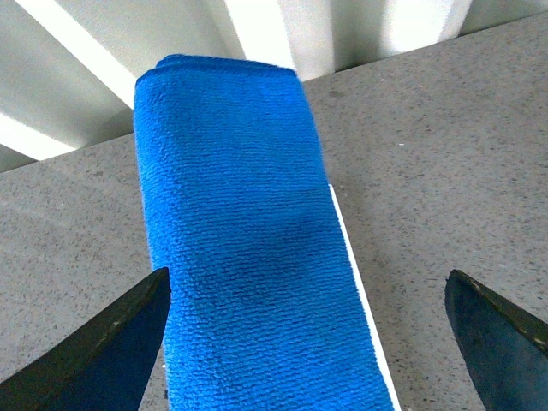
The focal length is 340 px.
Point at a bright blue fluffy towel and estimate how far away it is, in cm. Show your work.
Pixel: (240, 240)
Endpoints: (149, 251), (343, 225)
Size in pixels = sqrt((343 - 149)**2 + (251 - 225)**2) = 196 px
Real size ~ 9.8 cm
Depth = focal length * real size / size in pixels = 340 * 9.8 / 196 = 17.0 cm
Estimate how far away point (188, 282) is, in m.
0.15
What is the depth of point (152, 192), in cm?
16.6
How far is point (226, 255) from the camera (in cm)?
15.5
